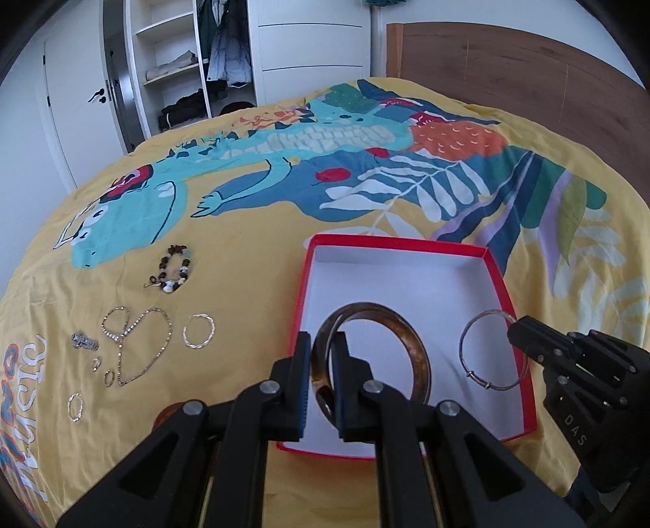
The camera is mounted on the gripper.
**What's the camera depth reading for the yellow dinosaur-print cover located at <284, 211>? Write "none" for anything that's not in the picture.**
about 13.6 in

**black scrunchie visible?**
no

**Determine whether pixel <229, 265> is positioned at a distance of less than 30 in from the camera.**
yes

